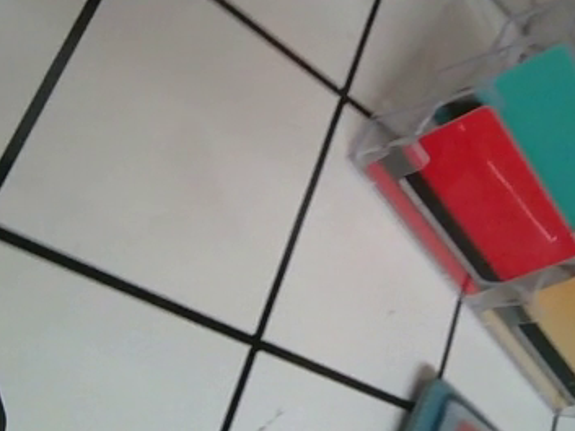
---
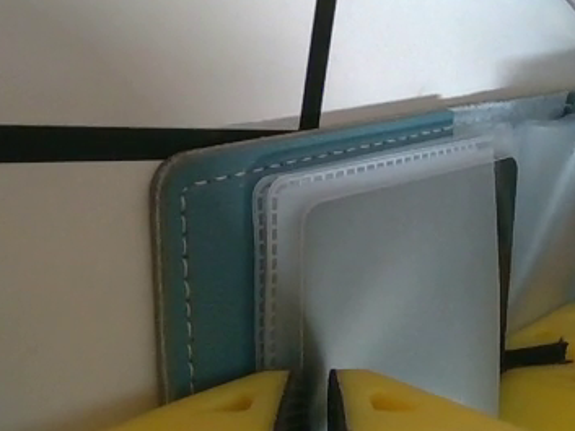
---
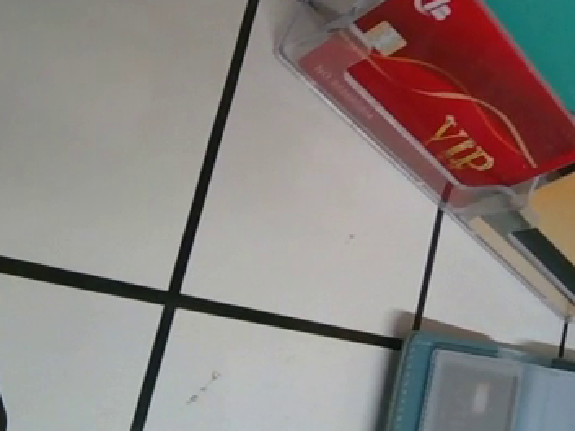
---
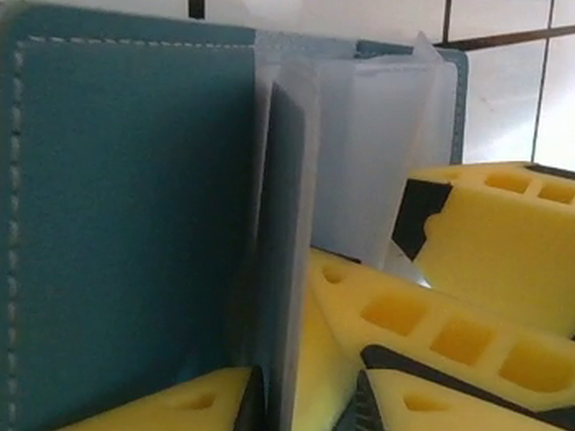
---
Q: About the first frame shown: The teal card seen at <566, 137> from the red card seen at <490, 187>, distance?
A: ~0.034m
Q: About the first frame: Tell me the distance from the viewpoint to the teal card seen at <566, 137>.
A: ~0.242m
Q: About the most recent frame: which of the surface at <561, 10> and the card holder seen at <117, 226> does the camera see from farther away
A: the surface at <561, 10>
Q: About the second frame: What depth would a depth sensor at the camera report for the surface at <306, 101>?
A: ~0.091m
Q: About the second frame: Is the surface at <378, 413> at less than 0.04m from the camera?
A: no
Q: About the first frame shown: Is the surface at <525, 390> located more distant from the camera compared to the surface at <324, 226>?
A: yes
